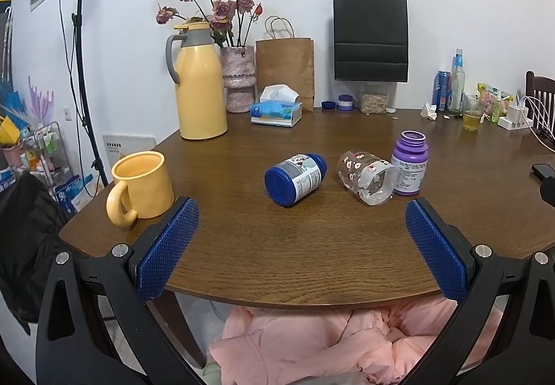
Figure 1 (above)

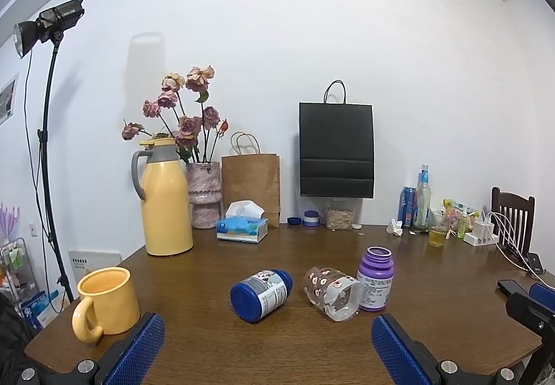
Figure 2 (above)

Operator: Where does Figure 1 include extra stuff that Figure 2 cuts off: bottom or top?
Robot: bottom
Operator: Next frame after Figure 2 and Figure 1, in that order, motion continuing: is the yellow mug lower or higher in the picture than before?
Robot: higher
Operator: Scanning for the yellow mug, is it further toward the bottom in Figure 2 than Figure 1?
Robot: yes
